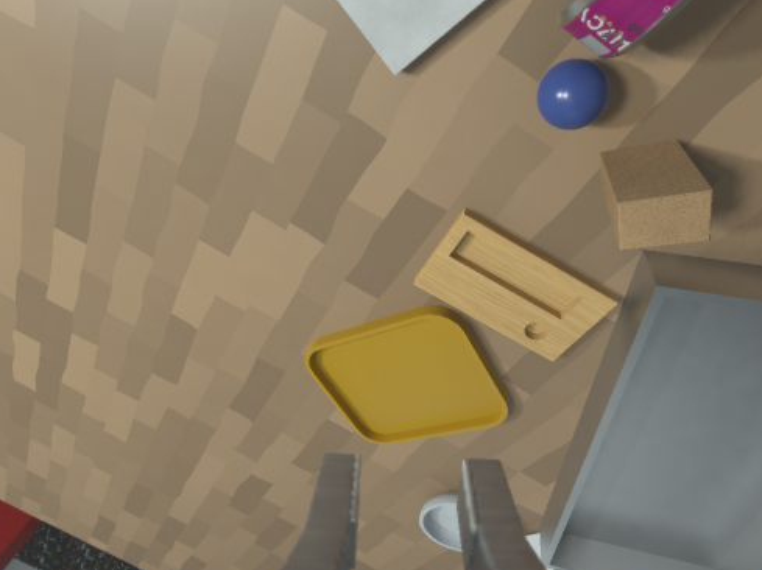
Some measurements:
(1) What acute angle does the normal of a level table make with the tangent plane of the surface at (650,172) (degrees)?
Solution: 0 deg
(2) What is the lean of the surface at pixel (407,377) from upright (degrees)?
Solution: 90 deg
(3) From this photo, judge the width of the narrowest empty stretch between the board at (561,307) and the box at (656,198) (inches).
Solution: 2.4 inches
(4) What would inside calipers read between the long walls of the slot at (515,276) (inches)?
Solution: 1.1 inches
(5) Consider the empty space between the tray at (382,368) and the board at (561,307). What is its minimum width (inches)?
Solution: 0.4 inches
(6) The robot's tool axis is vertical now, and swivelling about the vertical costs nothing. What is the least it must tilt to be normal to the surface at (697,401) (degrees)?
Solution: 0 deg
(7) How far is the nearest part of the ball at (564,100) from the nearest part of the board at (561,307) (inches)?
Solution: 3.4 inches
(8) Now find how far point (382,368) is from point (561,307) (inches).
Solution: 6.9 inches
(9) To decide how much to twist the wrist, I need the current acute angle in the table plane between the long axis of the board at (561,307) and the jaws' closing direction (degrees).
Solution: 25 deg
